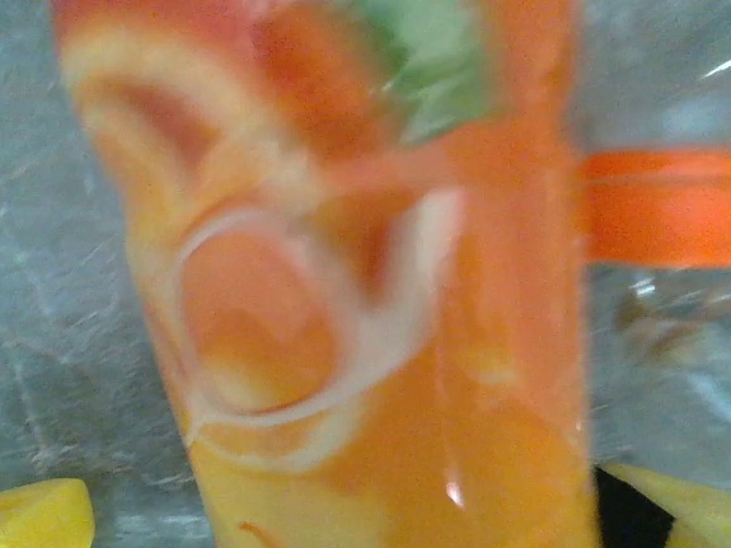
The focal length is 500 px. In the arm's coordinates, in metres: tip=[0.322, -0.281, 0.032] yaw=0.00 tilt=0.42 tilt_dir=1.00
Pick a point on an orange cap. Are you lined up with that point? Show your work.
Orange cap: pixel (662, 206)
Where the gripper would land: (334, 491)
Gap right in the image ~ 0.048 m
Gap up in the image ~ 0.050 m
Image right, in the arm's axes = (cos(yaw), sin(yaw)) = (cos(0.00), sin(0.00)) = (1.000, 0.000)
Image up, in the arm's axes = (-sin(yaw), cos(yaw)) = (0.000, 1.000)
Move = gap right * image right + gap up * image up = 0.048 * (1.000, 0.000) + 0.050 * (0.000, 1.000) = (0.048, 0.050) m
Target = tip + move = (0.322, -0.281) + (0.048, 0.050) = (0.370, -0.231) m
Distance to move = sqrt(0.048**2 + 0.050**2) = 0.069 m
Lined up (within 0.02 m)? 0.069 >= 0.02, so no
